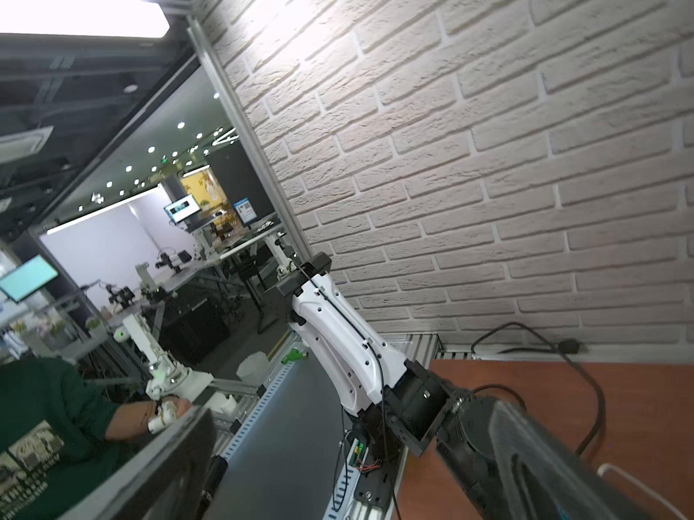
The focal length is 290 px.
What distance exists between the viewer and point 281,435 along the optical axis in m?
0.80

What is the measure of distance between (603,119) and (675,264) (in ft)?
0.90

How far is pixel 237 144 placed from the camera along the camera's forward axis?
34.41 inches

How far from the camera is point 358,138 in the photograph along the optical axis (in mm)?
655

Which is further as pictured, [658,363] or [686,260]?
[658,363]

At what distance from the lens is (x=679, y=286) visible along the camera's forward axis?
49.9 cm

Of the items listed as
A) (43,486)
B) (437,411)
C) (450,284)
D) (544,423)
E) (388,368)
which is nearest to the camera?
(437,411)

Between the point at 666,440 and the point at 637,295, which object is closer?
the point at 666,440

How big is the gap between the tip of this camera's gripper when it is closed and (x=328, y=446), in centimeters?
70.5

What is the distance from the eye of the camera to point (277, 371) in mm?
1052

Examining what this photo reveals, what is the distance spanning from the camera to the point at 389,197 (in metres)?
0.69

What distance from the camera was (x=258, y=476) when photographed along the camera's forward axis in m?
0.72

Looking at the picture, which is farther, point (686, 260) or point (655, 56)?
point (686, 260)

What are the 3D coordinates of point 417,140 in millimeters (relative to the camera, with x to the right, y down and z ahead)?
(145, -230, 594)

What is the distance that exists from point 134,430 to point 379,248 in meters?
0.90

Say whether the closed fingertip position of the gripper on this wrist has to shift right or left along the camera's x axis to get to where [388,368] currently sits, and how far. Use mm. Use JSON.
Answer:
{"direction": "right", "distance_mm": 55}

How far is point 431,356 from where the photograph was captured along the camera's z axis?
2.543 feet

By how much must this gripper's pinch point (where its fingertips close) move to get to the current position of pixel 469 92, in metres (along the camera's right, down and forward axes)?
(0.215, -0.327, 0.414)

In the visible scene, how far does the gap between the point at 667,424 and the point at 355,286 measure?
0.67 meters

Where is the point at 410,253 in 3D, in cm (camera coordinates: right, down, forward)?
(16.1, -1.7, 74.0)

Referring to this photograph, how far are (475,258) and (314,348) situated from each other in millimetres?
408

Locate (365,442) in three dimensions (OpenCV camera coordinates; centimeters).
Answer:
(4.0, 35.5, 61.3)

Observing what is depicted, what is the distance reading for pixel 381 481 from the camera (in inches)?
22.24

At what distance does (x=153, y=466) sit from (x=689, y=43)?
0.66m

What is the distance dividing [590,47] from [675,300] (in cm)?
44.1

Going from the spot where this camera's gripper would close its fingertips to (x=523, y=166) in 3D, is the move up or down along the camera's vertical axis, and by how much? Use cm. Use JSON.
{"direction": "up", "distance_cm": 21.1}

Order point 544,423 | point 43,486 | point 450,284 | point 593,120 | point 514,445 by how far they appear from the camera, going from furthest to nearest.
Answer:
point 43,486 > point 450,284 > point 544,423 > point 593,120 > point 514,445
